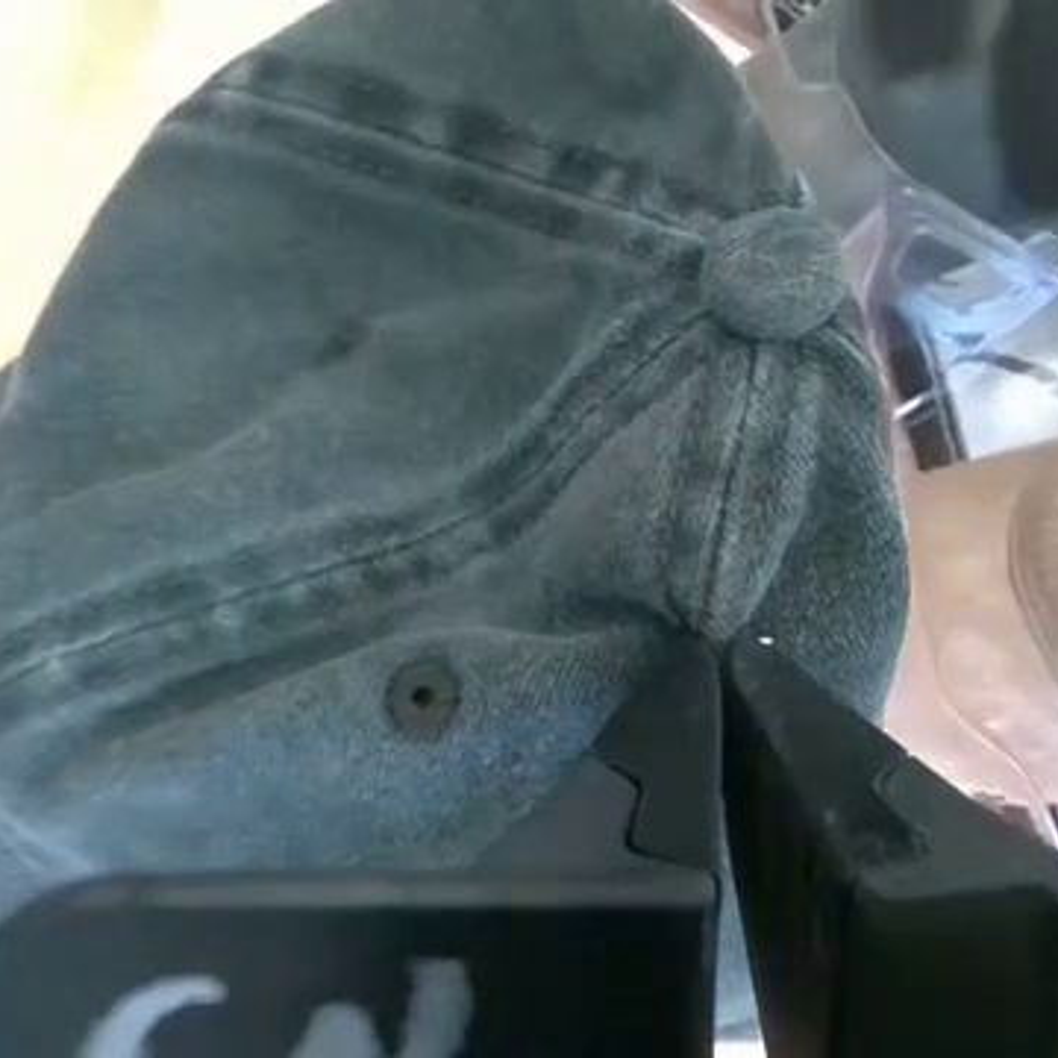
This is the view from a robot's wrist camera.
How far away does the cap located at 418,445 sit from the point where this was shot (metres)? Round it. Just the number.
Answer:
0.11
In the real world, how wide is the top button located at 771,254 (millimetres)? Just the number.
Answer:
16
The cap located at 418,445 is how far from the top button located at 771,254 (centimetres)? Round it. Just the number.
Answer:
5
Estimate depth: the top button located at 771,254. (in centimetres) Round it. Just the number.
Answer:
11
